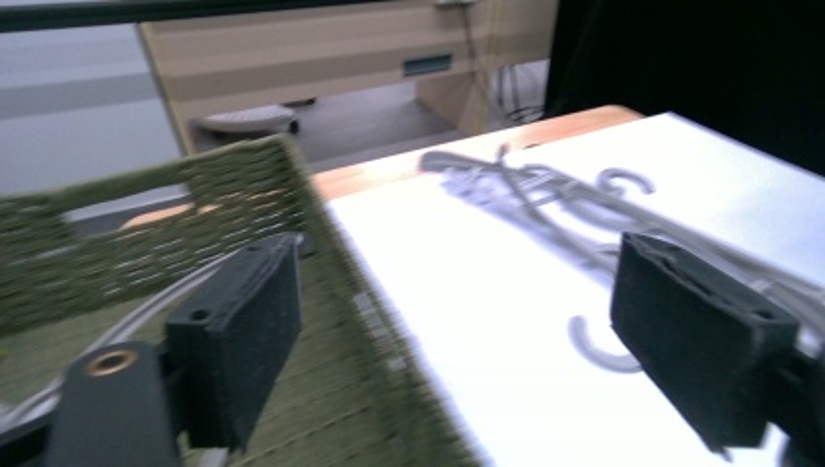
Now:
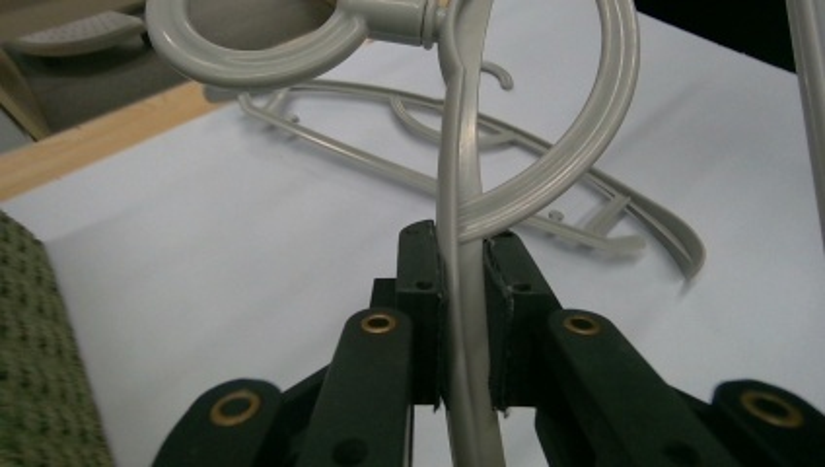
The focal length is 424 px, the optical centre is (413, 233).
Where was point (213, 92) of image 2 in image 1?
[427, 162]
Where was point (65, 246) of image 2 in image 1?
hidden
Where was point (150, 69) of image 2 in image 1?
hidden
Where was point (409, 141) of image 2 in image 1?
[577, 217]
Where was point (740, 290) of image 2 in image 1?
out of view
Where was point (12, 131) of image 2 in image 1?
hidden
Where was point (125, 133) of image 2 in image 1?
[351, 182]
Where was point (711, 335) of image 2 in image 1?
out of view
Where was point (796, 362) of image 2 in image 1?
out of view
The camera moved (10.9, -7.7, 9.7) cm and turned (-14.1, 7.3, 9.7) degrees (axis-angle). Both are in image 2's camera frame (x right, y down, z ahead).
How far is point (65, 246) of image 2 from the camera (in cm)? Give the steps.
Match in image 1: hidden, so can't triangulate
Depth by eye ≈ 30.0 cm
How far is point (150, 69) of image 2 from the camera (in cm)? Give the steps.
Match in image 1: hidden, so can't triangulate
Depth by eye ≈ 149.2 cm
